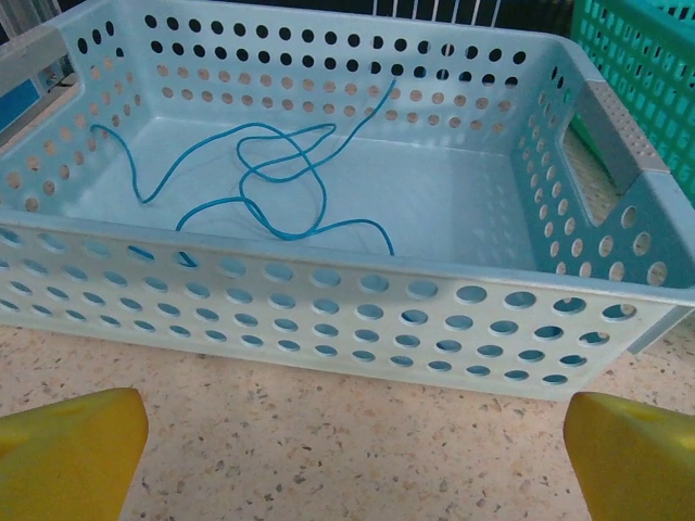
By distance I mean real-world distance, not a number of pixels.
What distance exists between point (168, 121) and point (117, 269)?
21.3 cm

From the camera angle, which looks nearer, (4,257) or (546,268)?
(4,257)

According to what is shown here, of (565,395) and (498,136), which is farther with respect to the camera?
(498,136)

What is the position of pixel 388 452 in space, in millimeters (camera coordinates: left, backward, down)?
(-16, -163, 74)

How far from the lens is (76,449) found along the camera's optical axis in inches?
2.90

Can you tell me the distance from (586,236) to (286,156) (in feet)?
0.616

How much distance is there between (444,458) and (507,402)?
3.9 cm

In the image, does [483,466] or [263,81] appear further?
[263,81]

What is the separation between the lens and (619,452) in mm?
76

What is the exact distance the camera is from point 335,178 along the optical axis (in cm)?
27.1

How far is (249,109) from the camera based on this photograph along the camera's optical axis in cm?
30.5

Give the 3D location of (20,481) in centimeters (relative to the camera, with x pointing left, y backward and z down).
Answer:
(4.8, -6.2, 3.3)

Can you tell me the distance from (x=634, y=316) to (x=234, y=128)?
275 millimetres

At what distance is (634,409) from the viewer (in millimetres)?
80

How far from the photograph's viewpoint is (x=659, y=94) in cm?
22.6

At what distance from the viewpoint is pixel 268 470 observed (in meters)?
0.157

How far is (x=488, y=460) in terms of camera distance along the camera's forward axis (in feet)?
0.532
